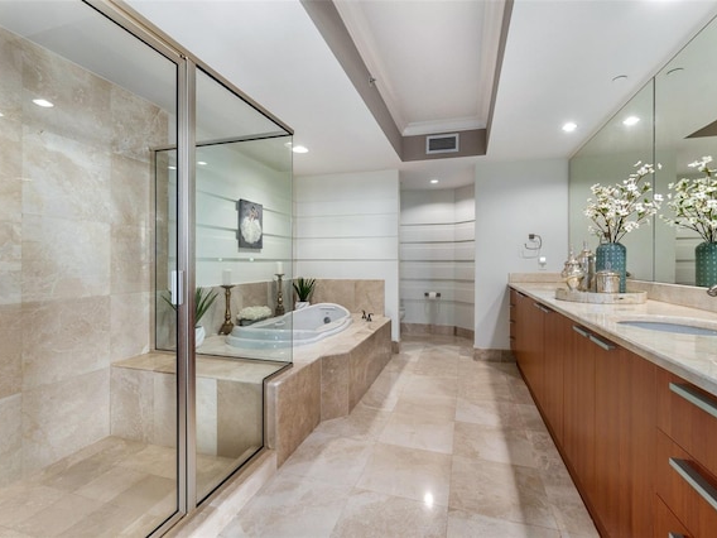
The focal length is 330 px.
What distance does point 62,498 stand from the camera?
1.60m

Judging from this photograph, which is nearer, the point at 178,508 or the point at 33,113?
the point at 178,508

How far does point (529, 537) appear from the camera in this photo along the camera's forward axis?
134cm

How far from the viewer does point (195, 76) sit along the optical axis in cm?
158

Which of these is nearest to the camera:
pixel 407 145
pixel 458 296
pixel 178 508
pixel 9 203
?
pixel 178 508

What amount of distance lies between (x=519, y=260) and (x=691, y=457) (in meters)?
3.29

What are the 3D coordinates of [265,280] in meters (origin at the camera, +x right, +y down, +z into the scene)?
(-0.79, 0.10, 2.85)

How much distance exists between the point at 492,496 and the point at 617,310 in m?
1.21

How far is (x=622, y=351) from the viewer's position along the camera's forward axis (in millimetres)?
1099

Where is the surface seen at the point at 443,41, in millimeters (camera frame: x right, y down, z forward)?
(588, -1562, 2254)

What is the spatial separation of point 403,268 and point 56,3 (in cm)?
464

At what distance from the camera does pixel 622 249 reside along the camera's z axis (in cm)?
233

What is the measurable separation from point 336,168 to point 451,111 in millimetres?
1452

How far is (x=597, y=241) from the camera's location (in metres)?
3.08

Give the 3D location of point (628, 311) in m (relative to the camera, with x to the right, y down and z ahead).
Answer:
(1.47, 0.23, 1.77)

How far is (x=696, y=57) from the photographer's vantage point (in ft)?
5.71

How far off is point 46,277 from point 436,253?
14.9 ft

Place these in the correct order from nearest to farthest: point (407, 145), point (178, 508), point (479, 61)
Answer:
point (178, 508) < point (479, 61) < point (407, 145)

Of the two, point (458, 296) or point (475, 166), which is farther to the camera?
point (458, 296)

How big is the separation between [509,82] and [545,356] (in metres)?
1.84

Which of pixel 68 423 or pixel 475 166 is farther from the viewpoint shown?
pixel 475 166

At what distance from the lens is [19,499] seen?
62.3 inches

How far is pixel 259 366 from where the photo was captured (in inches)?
84.9
